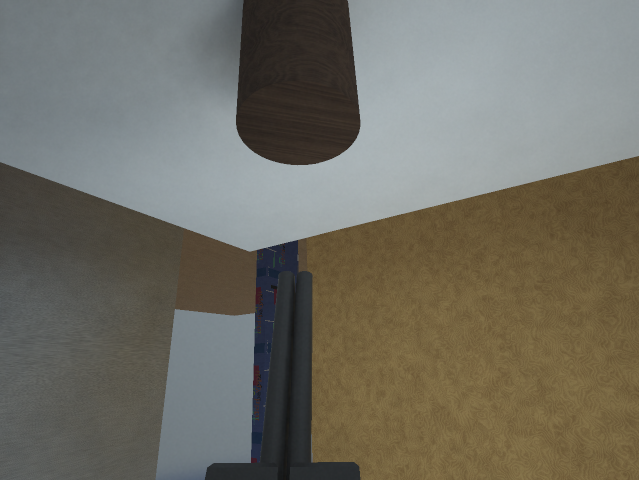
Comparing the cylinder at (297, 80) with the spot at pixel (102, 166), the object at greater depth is the spot at pixel (102, 166).
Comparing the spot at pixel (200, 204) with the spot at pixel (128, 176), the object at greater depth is the spot at pixel (200, 204).
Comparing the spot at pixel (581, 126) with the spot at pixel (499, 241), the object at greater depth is the spot at pixel (499, 241).
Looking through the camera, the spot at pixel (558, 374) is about 47 centimeters away.
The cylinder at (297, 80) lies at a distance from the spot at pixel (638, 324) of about 58 centimeters.
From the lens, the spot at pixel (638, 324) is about 44 centimeters away.
